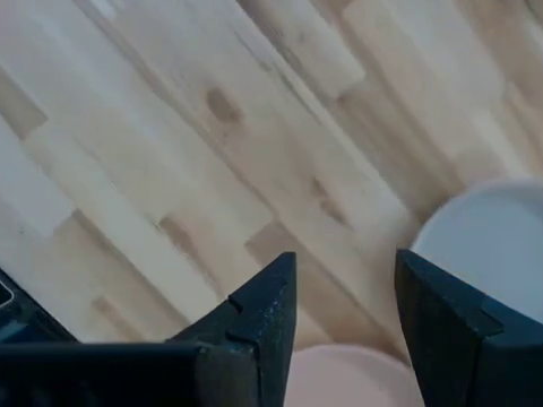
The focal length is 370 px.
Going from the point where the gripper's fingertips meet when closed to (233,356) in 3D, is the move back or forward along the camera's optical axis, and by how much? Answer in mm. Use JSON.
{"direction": "back", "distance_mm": 60}

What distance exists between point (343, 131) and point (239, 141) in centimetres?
8.9

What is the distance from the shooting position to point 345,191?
316mm

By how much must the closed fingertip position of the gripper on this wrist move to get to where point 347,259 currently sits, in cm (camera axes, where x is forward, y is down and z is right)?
(22.0, 3.2, 4.6)

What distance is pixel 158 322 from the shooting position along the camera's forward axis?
35.8cm

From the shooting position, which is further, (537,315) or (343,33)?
(537,315)

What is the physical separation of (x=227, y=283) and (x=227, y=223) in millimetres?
56

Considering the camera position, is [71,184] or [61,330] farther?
[61,330]

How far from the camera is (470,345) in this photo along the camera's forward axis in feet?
0.199

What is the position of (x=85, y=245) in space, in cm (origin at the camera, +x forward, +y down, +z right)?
(35.0, 3.8, -16.6)

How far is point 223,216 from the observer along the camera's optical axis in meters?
0.332

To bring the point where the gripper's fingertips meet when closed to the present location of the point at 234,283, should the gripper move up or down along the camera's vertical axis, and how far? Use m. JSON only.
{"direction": "down", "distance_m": 0.054}

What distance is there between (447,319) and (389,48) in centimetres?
27.5

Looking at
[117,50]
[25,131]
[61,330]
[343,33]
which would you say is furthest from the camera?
[61,330]

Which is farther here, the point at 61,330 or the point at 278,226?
the point at 61,330

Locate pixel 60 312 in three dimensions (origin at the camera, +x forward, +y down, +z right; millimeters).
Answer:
(365, 102, -195)

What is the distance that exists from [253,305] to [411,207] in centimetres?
27.3

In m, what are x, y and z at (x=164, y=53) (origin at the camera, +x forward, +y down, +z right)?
(0.311, -0.123, -0.086)

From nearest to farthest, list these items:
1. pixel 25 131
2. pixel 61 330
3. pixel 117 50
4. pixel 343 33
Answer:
1. pixel 343 33
2. pixel 117 50
3. pixel 25 131
4. pixel 61 330

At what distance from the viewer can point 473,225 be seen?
0.307 m

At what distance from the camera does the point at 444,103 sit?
0.293 m

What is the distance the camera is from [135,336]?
363 millimetres

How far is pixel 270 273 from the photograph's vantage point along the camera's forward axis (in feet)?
0.292

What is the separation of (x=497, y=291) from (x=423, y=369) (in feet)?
0.969

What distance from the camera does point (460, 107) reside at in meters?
0.292

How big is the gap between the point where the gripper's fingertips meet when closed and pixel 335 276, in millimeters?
232

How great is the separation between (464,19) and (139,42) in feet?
0.866
